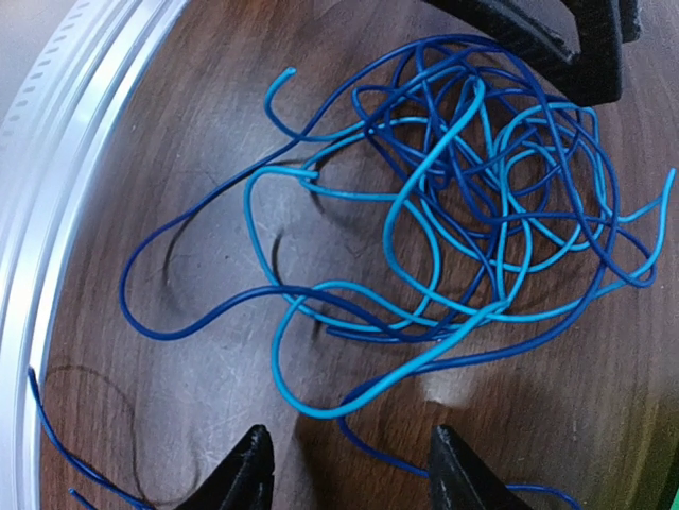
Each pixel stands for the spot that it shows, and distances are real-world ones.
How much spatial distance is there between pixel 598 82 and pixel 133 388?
6.95 inches

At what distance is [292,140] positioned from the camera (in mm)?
126

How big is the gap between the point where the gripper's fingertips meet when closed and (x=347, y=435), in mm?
11

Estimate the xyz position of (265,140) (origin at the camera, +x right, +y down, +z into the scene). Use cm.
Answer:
(-3.0, -4.2, 13.0)

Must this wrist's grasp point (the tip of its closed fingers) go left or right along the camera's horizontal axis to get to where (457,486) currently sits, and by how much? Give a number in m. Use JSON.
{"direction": "right", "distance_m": 0.023}

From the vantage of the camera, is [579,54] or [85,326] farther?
[85,326]

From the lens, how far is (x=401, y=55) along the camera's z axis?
132 mm

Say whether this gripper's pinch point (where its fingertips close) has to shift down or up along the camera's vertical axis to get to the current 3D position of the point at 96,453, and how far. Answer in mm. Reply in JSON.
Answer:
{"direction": "down", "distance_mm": 29}

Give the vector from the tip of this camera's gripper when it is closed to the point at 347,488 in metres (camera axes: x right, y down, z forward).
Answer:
(-0.001, 0.022, 0.008)

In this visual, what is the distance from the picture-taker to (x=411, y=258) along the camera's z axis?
114 millimetres

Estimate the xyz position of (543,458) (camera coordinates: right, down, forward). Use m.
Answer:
(0.067, 0.069, 0.095)

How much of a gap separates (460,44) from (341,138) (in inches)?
2.70

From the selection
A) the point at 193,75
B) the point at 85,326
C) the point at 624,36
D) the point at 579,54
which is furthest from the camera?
the point at 193,75

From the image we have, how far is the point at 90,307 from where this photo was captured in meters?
0.123

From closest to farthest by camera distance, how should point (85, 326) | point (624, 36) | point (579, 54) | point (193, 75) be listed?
point (579, 54) < point (624, 36) < point (85, 326) < point (193, 75)

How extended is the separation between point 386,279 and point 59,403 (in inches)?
5.93

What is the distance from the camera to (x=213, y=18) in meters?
0.151

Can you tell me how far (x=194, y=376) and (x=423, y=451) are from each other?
0.081 m

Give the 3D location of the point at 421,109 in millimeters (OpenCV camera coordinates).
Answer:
(29, -53, 125)

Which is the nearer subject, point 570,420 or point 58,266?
point 570,420

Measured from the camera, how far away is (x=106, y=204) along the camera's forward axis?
5.20 inches

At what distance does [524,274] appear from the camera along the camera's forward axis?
103 millimetres

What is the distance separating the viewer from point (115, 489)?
105 mm

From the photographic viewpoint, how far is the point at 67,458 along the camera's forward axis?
0.109 metres

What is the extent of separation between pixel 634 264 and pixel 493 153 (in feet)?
0.229

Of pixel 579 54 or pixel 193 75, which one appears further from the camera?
pixel 193 75

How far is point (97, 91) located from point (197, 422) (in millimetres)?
172
